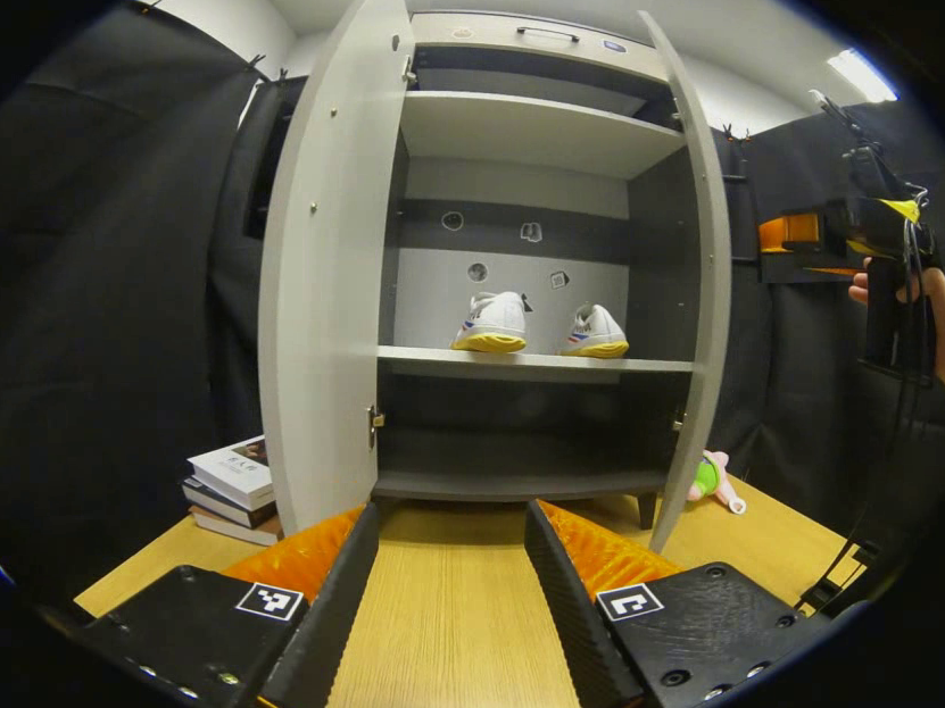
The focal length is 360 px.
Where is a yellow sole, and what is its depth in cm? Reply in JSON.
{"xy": [489, 342], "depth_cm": 41.6}
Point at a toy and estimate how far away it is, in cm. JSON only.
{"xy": [711, 479], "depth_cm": 48.8}
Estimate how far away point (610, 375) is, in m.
0.673
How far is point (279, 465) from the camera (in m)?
0.215
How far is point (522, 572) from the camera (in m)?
0.380
